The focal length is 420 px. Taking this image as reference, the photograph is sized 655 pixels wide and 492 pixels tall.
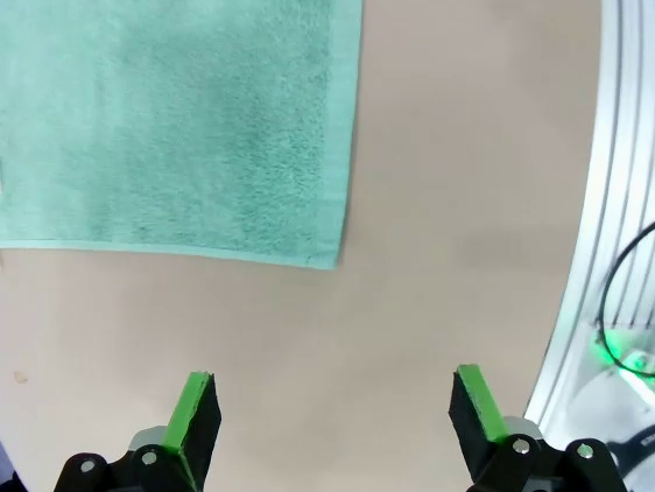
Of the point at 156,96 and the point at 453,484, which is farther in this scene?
the point at 453,484

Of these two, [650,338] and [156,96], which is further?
[650,338]

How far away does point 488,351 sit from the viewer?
0.969 ft

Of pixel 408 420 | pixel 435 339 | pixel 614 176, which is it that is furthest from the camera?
pixel 614 176

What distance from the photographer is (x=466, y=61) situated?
0.779ft

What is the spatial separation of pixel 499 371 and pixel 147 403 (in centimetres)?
30.3

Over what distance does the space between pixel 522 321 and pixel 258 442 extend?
243mm

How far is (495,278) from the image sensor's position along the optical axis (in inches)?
10.94

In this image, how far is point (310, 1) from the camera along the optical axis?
23.4 cm

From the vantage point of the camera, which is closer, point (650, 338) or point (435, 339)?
point (435, 339)

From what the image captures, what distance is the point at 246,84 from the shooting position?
0.829 feet

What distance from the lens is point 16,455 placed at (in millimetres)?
405

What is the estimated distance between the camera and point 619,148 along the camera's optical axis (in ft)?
1.212

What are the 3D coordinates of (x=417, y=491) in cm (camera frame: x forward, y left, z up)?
(34.9, -8.6, -23.2)

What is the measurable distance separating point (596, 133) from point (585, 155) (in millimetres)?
170

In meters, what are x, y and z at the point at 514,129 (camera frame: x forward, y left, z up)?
(0.247, -0.119, 0.075)

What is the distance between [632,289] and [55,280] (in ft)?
1.985

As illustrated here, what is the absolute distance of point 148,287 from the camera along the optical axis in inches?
11.90

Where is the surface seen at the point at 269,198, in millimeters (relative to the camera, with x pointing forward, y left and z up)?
(274, 38, 31)

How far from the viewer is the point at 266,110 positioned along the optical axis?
0.843 feet

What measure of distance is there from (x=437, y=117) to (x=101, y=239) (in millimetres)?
256

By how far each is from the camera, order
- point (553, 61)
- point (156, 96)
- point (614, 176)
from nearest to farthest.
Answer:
point (553, 61) < point (156, 96) < point (614, 176)

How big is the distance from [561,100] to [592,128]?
0.031 metres
